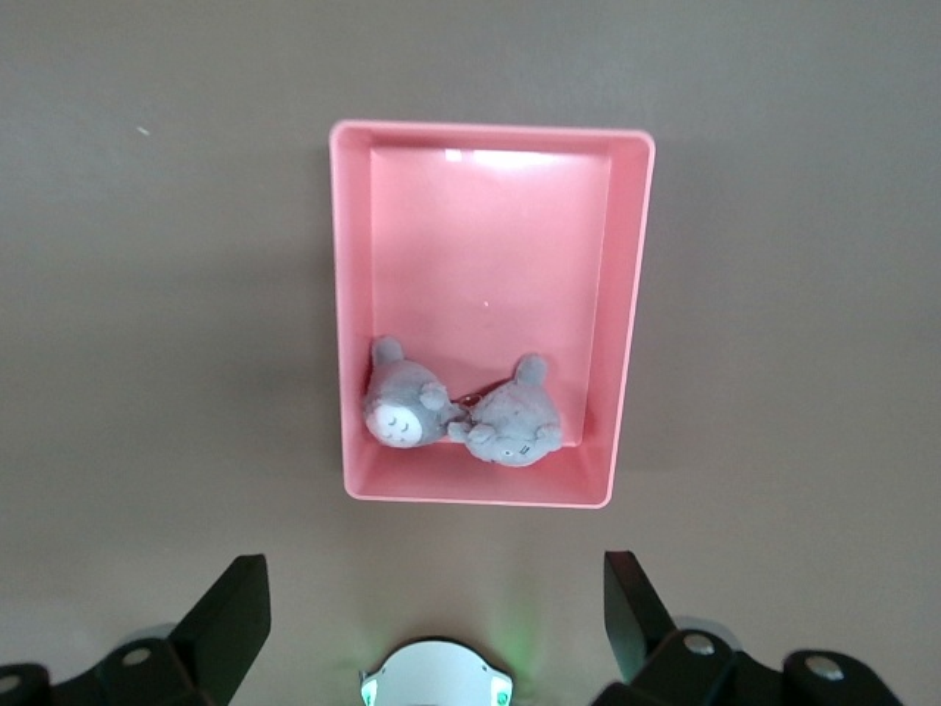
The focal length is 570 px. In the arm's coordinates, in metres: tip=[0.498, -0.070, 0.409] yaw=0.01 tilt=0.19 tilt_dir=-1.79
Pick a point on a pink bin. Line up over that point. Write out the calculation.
Pink bin: pixel (488, 241)
Spot straight below the gripper: (476, 290)
Error right in the picture ~ 0.011 m
Error up in the picture ~ 0.047 m
Picture right, in the arm's axes = (cos(yaw), sin(yaw)) = (cos(0.01), sin(0.01)) = (1.000, 0.010)
Picture up, in the arm's axes = (-sin(yaw), cos(yaw)) = (-0.010, 1.000)
Move = error right * picture right + error up * picture up = 0.011 * (1.000, 0.010) + 0.047 * (-0.010, 1.000) = (0.011, 0.047) m
New position = tip + move = (0.498, -0.070) + (0.011, 0.047) = (0.509, -0.023) m
Length of the move = sqrt(0.011**2 + 0.047**2) = 0.048 m
Already lined up (within 0.02 m)? 0.048 >= 0.02, so no
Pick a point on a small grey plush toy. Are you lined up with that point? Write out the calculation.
Small grey plush toy: pixel (409, 411)
Spot straight below the gripper: (476, 290)
Error right in the picture ~ -0.060 m
Error up in the picture ~ -0.095 m
Picture right, in the arm's axes = (cos(yaw), sin(yaw)) = (cos(0.01), sin(0.01)) = (1.000, 0.010)
Picture up, in the arm's axes = (-sin(yaw), cos(yaw)) = (-0.010, 1.000)
Move = error right * picture right + error up * picture up = -0.060 * (1.000, 0.010) + (-0.095) * (-0.010, 1.000) = (-0.059, -0.096) m
New position = tip + move = (0.498, -0.070) + (-0.059, -0.096) = (0.439, -0.166) m
Length of the move = sqrt((-0.059)**2 + (-0.096)**2) = 0.113 m
Lined up (within 0.02 m)? 0.113 >= 0.02, so no
